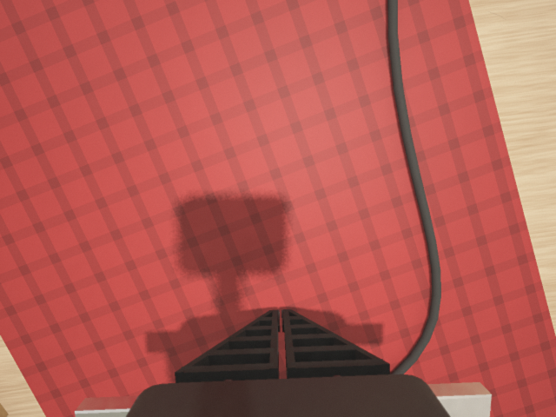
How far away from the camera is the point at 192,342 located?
0.522ft

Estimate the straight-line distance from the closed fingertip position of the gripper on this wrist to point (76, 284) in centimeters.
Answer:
11.6

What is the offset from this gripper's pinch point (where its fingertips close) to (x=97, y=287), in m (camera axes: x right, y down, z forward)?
(-0.103, -0.013, 0.004)

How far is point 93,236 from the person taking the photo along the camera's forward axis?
150 mm

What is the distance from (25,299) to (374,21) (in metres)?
0.241

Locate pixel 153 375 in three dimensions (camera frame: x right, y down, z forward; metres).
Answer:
(-0.074, 0.099, 0.162)

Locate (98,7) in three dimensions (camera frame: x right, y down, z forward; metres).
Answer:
(-0.089, -0.099, 0.135)

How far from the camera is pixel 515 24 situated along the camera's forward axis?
138mm

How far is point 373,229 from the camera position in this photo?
0.151 m

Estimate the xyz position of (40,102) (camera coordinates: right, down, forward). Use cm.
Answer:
(-12.2, -5.5, 14.1)

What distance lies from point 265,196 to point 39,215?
12.3 cm

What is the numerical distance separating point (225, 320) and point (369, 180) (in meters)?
0.113

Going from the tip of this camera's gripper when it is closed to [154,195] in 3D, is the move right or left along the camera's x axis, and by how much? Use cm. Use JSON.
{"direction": "left", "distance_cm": 6.8}

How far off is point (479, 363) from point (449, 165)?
0.119 metres

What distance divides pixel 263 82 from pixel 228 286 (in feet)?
0.367

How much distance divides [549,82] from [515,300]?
0.119m

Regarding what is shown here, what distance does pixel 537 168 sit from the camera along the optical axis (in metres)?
0.147

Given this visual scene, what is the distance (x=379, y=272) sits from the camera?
15.4 cm

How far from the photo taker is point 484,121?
143 mm

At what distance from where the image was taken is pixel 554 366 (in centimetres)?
16.3

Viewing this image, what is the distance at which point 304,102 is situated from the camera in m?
0.141
